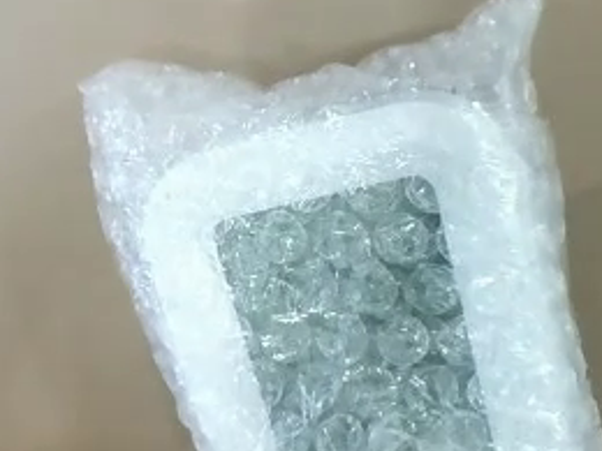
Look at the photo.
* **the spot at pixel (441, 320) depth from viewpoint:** 5.7 inches.
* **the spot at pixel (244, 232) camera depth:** 5.8 inches.
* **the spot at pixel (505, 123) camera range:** 5.5 inches.
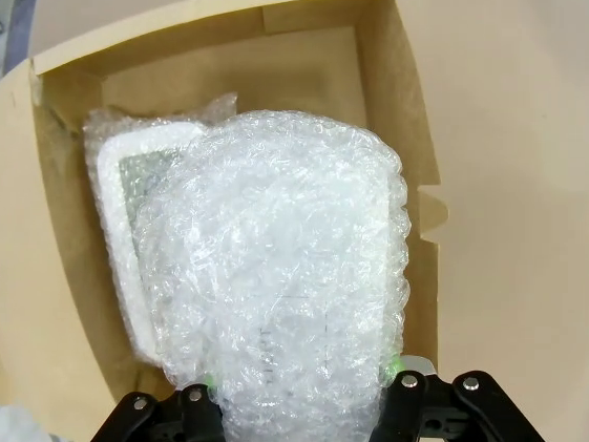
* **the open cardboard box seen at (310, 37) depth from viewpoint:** 9.3 inches.
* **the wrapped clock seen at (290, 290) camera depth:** 4.3 inches.
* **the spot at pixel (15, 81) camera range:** 6.2 inches.
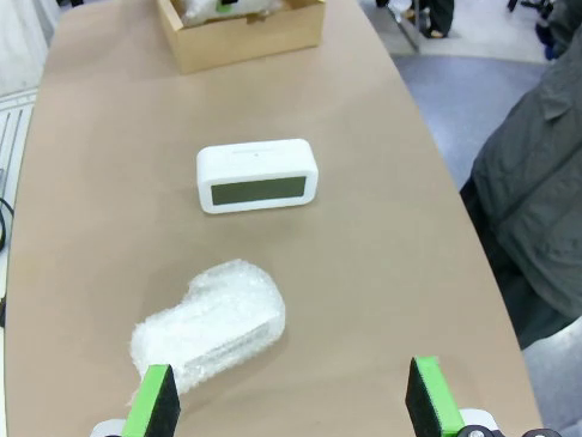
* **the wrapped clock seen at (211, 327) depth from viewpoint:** 14.6 inches.
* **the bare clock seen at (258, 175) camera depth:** 18.7 inches.
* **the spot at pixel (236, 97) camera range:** 24.8 inches.
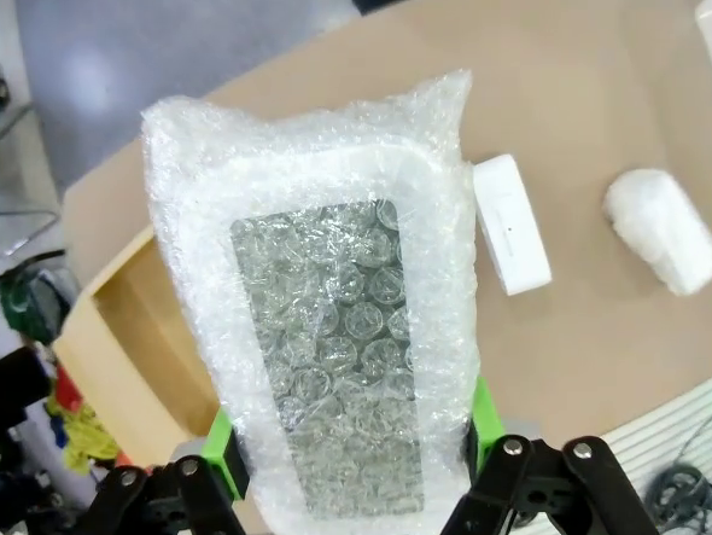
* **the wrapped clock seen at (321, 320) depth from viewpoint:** 4.1 inches.
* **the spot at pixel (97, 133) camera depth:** 56.8 inches.
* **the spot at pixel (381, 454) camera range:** 4.6 inches.
